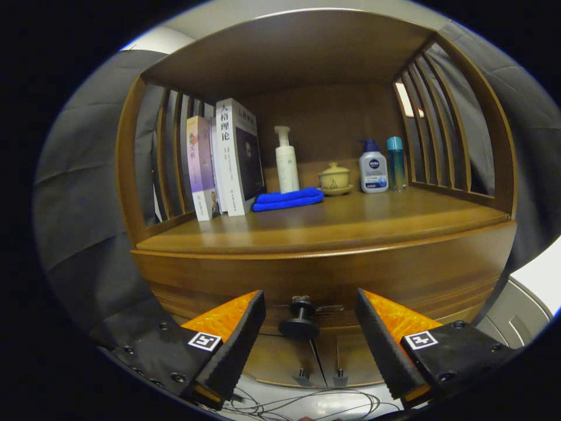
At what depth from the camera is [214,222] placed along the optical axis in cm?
32.6

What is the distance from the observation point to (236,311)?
109 millimetres

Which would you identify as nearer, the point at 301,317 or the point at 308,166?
the point at 301,317

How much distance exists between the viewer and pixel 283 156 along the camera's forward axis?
1.312ft

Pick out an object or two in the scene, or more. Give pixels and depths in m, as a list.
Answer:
- lotion bottle (373, 169): 0.371 m
- white pump bottle (287, 164): 0.402 m
- teal bottle (396, 164): 0.357 m
- countertop stand books (227, 161): 0.339 m
- small lidded cup (335, 178): 0.393 m
- dark round knob (300, 325): 0.139 m

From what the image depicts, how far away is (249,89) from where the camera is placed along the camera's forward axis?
431mm

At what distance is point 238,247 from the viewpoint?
0.187m

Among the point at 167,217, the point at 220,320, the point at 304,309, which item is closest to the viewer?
the point at 220,320

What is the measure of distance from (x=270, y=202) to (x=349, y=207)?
5.91 inches

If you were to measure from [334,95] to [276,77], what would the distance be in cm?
17.3

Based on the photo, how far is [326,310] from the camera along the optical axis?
0.166 meters

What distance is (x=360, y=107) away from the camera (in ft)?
1.372

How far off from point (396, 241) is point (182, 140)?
0.467m

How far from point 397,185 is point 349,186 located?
0.114 meters

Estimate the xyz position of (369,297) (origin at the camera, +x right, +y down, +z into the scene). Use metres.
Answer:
(0.063, 0.074, 0.116)

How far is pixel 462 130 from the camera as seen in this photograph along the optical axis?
0.543ft

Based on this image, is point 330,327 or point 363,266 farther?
point 330,327

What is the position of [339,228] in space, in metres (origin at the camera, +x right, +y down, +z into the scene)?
(0.062, 0.022, 0.195)
